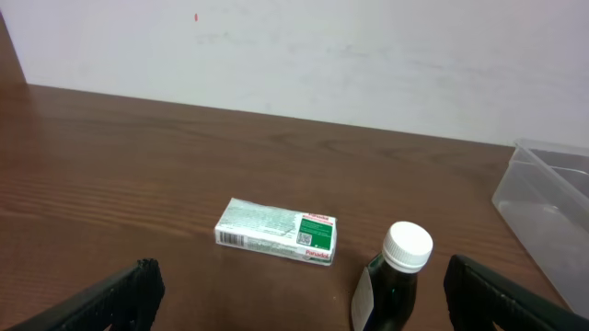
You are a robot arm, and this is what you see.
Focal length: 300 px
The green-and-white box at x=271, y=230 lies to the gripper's left.
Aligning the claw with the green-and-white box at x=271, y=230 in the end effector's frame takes 2.6 cm left and 12.1 cm down.
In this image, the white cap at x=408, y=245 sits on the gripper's right.
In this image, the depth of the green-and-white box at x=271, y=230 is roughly 30.5 cm.
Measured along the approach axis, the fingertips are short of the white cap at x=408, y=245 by 8.2 cm.
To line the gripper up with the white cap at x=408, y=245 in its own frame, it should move 7.3 cm right and 6.0 cm down.
